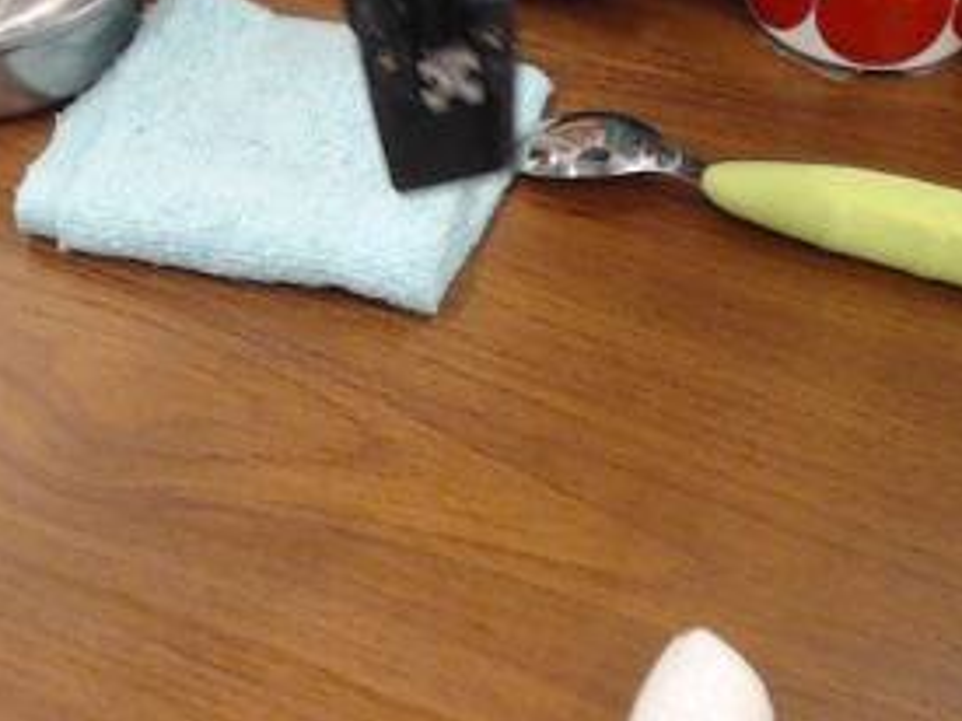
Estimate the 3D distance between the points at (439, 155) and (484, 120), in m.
0.012
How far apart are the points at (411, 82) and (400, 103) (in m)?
0.005
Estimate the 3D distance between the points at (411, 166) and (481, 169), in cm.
1.5
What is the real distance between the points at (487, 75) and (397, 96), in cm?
1.8
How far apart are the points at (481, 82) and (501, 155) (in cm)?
2.3
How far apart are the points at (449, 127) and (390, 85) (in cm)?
2.5
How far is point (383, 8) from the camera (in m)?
0.390
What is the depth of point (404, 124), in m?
0.416
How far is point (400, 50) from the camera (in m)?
0.392
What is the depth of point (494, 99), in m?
0.409
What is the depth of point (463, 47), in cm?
38.5
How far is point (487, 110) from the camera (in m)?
0.418
